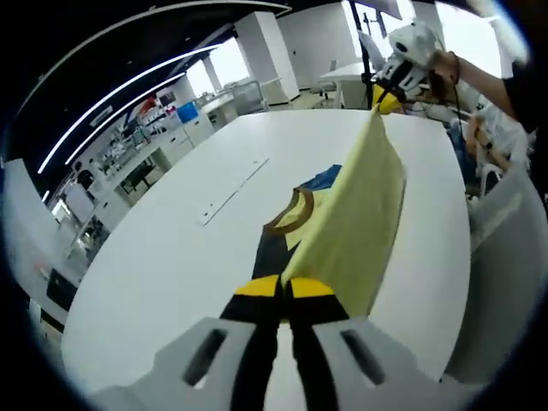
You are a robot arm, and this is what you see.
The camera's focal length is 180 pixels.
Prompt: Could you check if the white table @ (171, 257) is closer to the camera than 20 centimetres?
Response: no

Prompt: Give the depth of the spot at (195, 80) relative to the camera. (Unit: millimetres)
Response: approx. 5236 millimetres

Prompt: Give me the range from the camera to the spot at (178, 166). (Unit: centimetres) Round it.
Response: approx. 82 centimetres

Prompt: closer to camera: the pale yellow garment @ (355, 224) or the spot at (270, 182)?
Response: the pale yellow garment @ (355, 224)

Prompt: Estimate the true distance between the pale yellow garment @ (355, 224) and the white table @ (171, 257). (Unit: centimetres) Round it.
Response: approx. 43 centimetres

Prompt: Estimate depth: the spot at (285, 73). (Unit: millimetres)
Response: approx. 3626 millimetres

